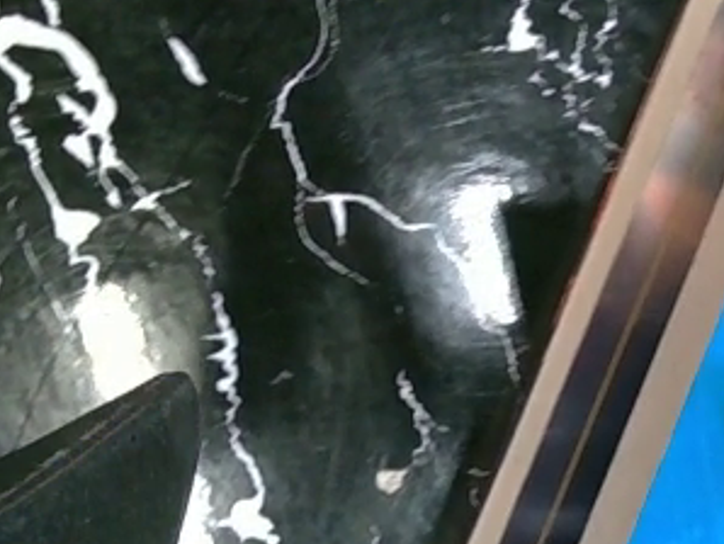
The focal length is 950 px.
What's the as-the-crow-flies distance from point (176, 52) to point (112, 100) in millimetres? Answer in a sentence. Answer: The vector from point (176, 52) to point (112, 100) has a length of 16 mm.
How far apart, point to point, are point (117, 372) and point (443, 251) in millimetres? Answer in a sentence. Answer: From point (117, 372) to point (443, 251) it is 71 mm.
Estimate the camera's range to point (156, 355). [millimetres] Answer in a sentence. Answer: Judging by eye, point (156, 355) is 200 mm from the camera.
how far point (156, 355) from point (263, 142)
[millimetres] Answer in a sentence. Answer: Going straight from point (156, 355) to point (263, 142) covers 49 mm.
